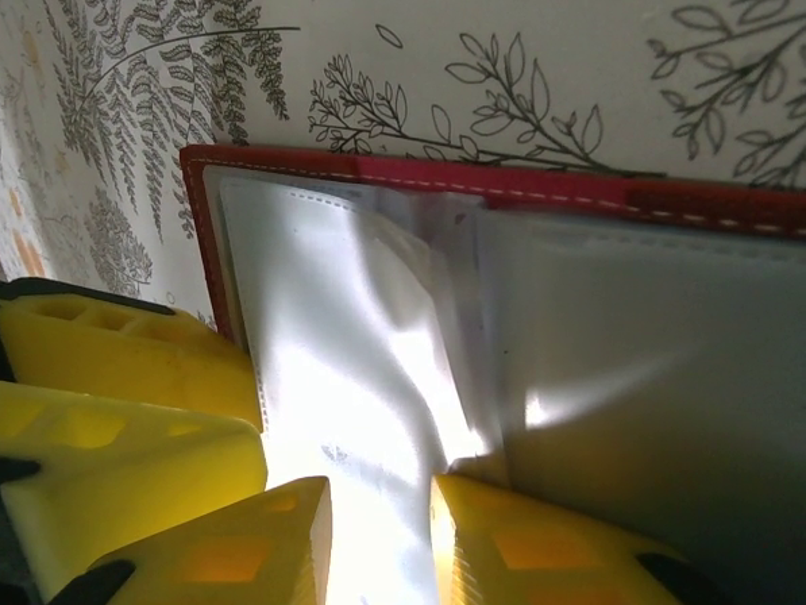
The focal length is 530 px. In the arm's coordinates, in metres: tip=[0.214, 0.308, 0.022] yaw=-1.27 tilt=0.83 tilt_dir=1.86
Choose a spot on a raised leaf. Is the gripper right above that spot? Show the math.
Raised leaf: at (361, 367)
Spot straight below the gripper: (418, 475)
Gap right in the picture ≈ -0.014 m
Gap up in the picture ≈ 0.019 m
Picture right, in the arm's axes = (cos(yaw), sin(yaw)) = (cos(-1.27), sin(-1.27)) = (0.296, -0.955)
Picture up, in the arm's axes = (-sin(yaw), cos(yaw)) = (0.955, 0.296)
Move = gap right × picture right + gap up × picture up = -0.014 × (0.296, -0.955) + 0.019 × (0.955, 0.296) = (0.014, 0.019) m
Goal = tip + move = (0.214, 0.308) + (0.014, 0.019) = (0.228, 0.327) m
Distance to move = √(0.014² + 0.019²) = 0.024 m
Lined up (within 0.02 m)? 0.024 ≥ 0.02, so no
